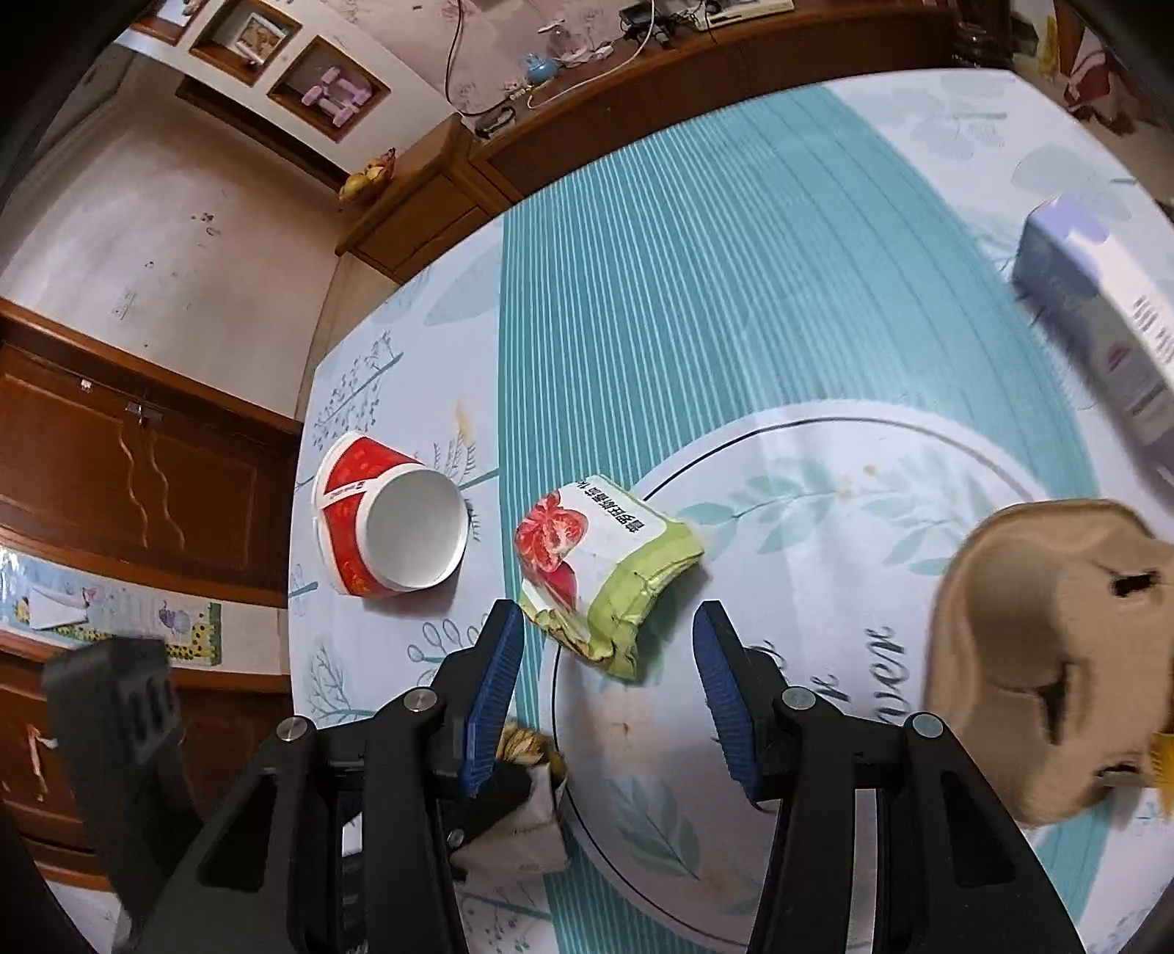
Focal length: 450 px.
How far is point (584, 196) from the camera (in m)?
0.217
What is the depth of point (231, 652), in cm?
126.2
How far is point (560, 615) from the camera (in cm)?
13.6
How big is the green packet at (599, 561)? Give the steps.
True span ≈ 5.1 cm
Edges: (556, 639), (635, 498)
Apparent span = √((635 - 556)² + (639 - 498)²) = 162 px
